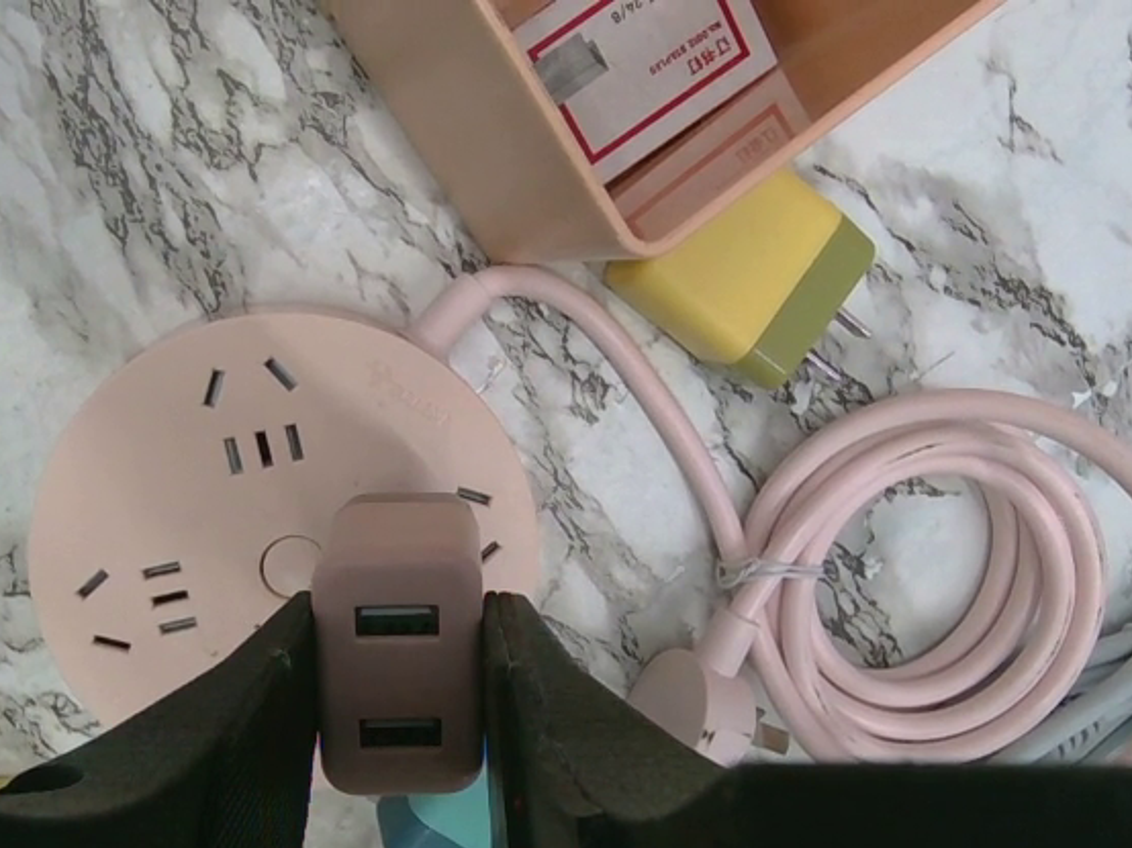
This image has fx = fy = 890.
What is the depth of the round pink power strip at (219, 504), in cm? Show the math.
True span ≈ 10.0 cm
Opposite edges: (30, 565), (493, 417)
Span in pixels = √((493 - 30)² + (565 - 417)²) = 486 px
Distance from the camera = focal length · true span / span in pixels = 890 · 10.0 / 486 = 18.3 cm
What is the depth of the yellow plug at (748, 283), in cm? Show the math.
True span ≈ 4.3 cm
Opposite edges: (693, 354), (819, 196)
Span in pixels = √((819 - 693)² + (354 - 196)²) = 202 px
Distance from the camera = focal length · true span / span in pixels = 890 · 4.3 / 202 = 18.9 cm
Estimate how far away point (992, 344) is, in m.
0.24
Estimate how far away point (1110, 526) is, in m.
0.26
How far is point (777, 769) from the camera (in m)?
0.04
